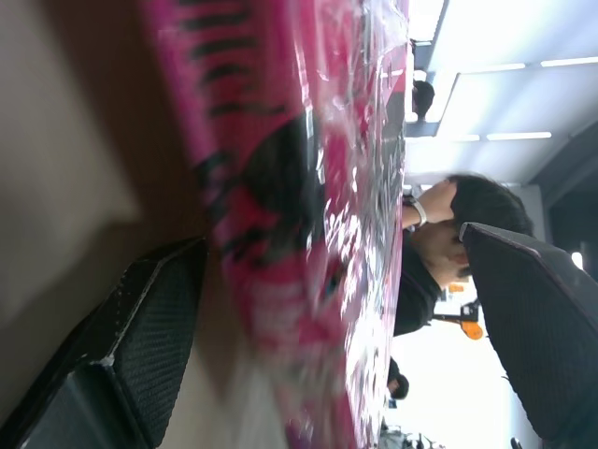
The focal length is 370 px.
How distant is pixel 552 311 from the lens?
0.065 metres

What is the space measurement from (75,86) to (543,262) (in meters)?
0.094

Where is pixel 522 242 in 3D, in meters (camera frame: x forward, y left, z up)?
(0.078, -0.048, -0.004)

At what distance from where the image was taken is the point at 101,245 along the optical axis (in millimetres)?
73

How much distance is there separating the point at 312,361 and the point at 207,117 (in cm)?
6.0

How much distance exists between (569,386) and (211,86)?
0.257 ft

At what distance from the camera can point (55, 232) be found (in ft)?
0.210

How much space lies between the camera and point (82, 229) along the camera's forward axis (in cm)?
6.9

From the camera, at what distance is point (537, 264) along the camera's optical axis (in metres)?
0.069

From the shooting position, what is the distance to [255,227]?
0.070 m

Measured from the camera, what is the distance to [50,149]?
63 mm

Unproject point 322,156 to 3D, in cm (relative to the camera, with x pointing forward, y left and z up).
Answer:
(6.7, -0.4, 1.3)

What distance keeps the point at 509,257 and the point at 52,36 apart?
0.098 meters

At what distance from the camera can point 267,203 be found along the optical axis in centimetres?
6.6

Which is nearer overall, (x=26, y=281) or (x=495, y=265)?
(x=26, y=281)

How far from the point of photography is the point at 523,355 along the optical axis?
0.075 meters

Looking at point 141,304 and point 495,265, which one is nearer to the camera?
point 141,304

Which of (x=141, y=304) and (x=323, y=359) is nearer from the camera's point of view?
(x=141, y=304)

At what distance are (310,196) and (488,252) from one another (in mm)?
51

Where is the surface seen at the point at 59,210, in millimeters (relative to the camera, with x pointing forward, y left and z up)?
(65, 43, 3)

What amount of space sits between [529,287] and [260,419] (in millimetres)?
141
